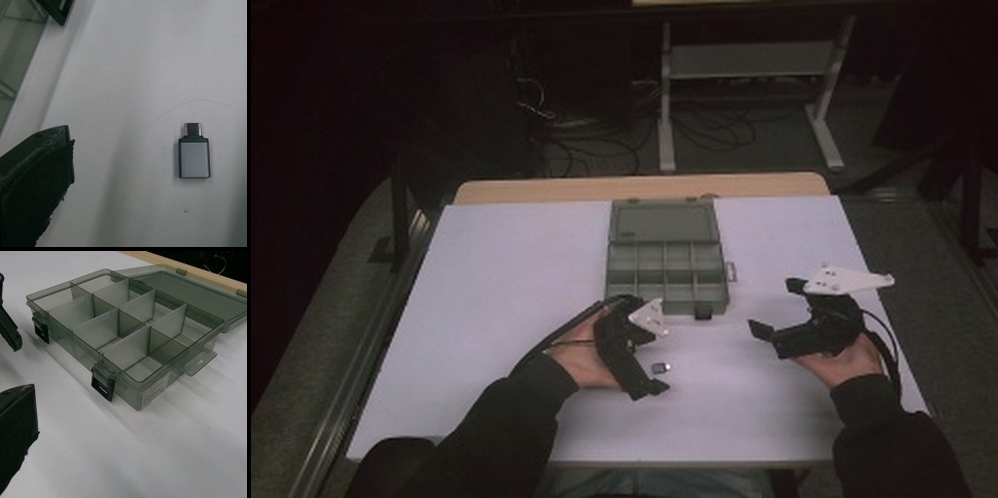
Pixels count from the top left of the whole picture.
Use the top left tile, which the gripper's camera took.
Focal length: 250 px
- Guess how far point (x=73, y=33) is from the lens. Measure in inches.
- Somewhere near 6.0in.
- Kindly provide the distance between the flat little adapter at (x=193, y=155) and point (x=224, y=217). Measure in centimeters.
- Close to 3.2cm.
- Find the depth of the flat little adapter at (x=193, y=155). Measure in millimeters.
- About 114mm.
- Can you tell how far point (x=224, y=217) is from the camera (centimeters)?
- Approximately 11.0cm.
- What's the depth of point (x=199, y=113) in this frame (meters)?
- 0.126m.
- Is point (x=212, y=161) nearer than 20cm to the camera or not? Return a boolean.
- true
